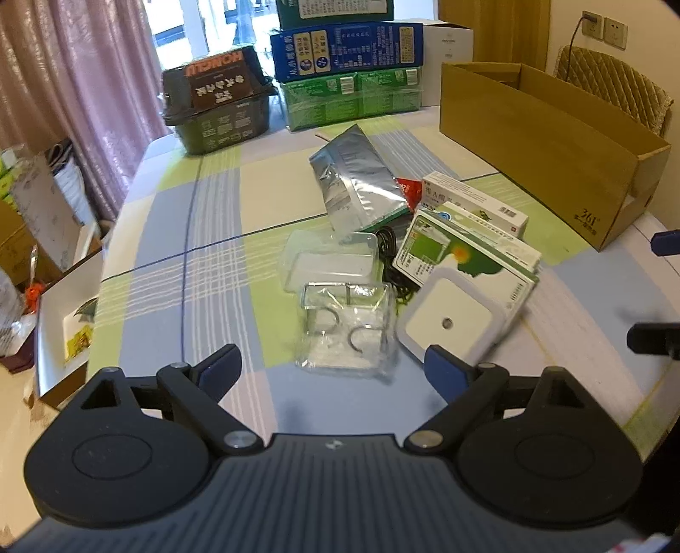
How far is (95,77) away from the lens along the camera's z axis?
0.907m

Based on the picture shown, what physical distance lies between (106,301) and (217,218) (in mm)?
173

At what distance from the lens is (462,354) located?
0.634ft

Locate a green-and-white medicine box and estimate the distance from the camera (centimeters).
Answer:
[463, 260], 22.8 centimeters

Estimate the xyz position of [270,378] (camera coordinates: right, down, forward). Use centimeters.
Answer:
(-4.9, 8.2, 23.0)

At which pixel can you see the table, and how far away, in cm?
(213,238), 35.3 cm

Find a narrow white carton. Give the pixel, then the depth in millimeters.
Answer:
(472, 201), 299 millimeters

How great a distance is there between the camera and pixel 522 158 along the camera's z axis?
0.347m

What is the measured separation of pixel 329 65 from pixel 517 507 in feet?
1.901

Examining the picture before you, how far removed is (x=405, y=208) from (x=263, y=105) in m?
0.359

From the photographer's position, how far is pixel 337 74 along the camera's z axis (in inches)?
18.73

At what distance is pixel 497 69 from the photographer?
424mm

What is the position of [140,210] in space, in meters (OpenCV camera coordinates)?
(-0.298, -0.094, 0.415)

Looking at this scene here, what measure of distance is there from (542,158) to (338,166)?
0.256 m

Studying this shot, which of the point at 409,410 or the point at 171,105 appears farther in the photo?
the point at 171,105

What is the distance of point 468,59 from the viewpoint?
516 mm

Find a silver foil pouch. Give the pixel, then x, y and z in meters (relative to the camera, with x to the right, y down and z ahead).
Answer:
[357, 183], at (0.024, -0.094, 0.327)

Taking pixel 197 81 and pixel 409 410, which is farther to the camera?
pixel 197 81

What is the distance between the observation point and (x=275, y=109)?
1.975 feet

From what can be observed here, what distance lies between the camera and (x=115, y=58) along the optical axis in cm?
90.0

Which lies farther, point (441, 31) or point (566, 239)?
point (441, 31)
